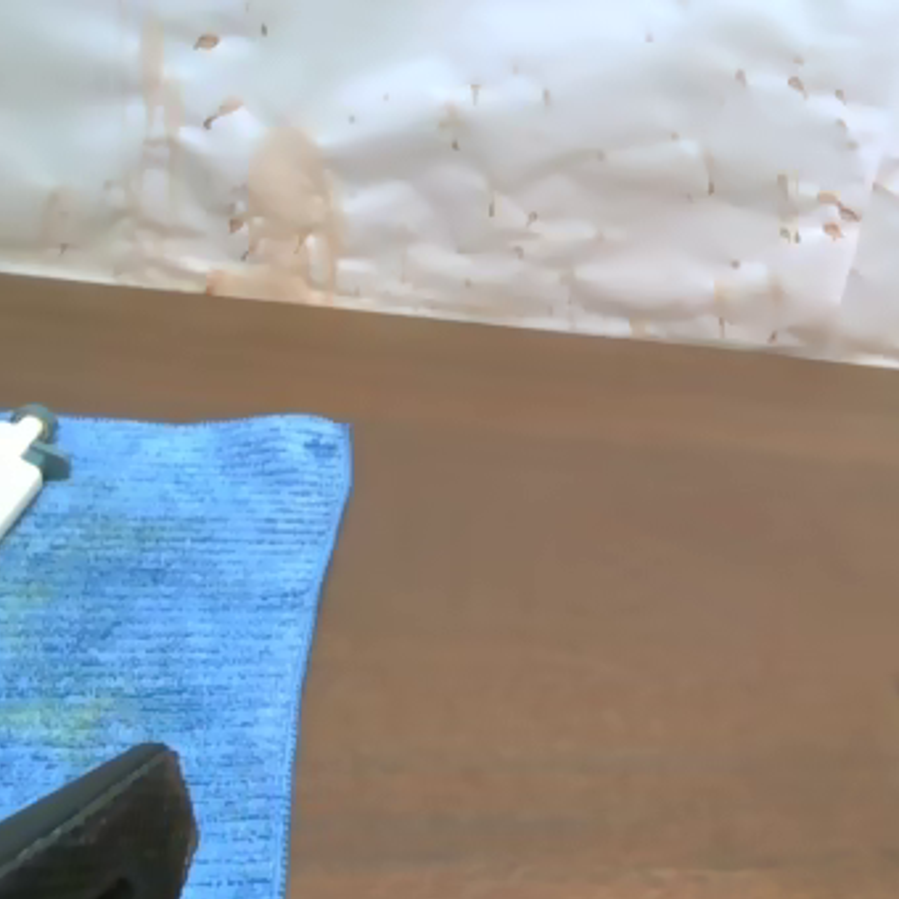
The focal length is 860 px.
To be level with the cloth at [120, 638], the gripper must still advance 16.8 centimetres.
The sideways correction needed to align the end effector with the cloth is 17.3 centimetres to the left.
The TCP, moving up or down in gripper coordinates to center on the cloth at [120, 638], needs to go 11.5 centimetres down.
